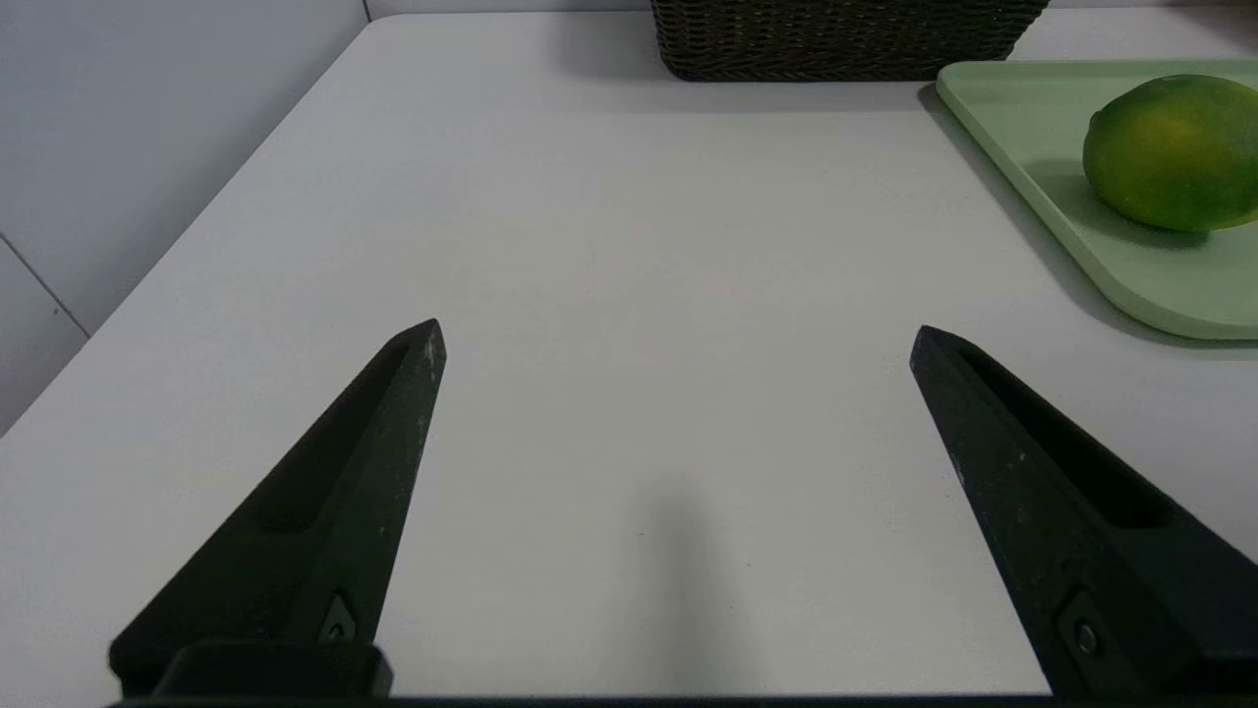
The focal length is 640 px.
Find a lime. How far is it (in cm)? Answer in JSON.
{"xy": [1173, 151], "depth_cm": 26.6}
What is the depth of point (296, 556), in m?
0.07
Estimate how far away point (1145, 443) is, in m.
0.21
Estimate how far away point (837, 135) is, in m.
0.38
